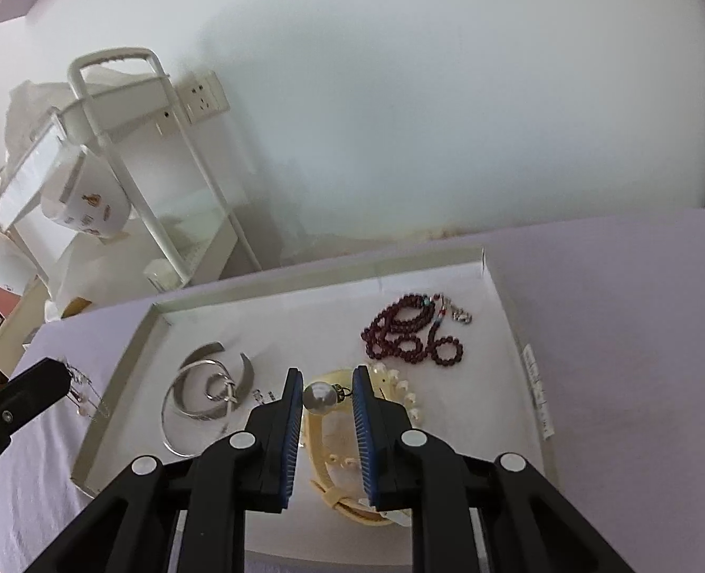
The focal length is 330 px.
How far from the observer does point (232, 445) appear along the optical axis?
72mm

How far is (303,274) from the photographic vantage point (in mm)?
246

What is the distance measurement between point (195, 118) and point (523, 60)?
0.62 metres

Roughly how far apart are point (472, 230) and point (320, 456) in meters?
0.61

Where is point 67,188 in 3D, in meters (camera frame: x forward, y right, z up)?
(0.238, -0.304, 0.111)

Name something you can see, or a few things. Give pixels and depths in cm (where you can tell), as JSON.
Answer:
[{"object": "large pearl", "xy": [319, 397], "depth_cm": 11.9}, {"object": "cream strap", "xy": [329, 486], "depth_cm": 12.5}, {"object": "pearl bracelet", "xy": [405, 391]}, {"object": "shallow white tray", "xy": [478, 393], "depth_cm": 16.3}, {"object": "ring", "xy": [218, 388]}, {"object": "chain", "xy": [83, 391]}]

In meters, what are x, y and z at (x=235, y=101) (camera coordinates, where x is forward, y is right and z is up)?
(0.497, -0.208, 0.343)

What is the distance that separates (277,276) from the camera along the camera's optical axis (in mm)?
252

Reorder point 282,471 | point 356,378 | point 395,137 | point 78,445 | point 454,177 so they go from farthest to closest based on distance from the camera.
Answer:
point 454,177, point 395,137, point 78,445, point 356,378, point 282,471

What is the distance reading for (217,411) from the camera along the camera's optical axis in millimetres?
191

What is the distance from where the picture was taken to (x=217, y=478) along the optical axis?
5.9 cm

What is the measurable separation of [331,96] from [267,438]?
55.5 centimetres

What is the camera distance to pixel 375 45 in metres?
0.43

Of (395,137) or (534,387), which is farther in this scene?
(395,137)

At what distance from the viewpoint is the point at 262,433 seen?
0.08m

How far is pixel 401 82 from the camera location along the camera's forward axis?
1.534ft

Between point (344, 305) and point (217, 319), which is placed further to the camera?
point (217, 319)

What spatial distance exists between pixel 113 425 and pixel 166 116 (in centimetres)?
58.0
